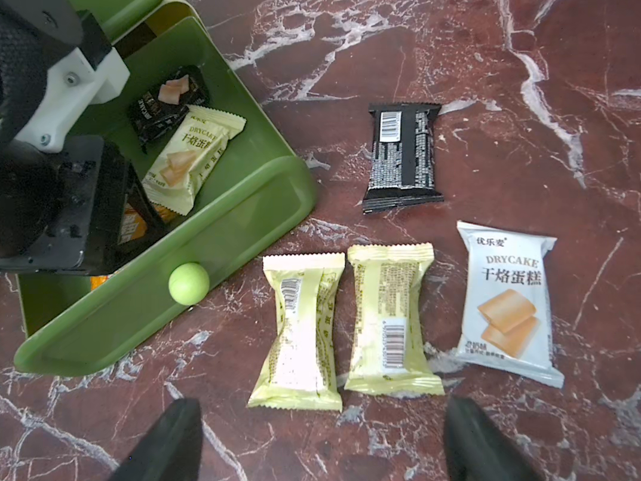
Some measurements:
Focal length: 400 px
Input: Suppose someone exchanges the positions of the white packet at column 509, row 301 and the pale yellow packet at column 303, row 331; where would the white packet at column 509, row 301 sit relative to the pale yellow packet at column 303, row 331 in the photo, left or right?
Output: Left
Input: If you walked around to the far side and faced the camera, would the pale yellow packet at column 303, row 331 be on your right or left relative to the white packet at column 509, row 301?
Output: Right
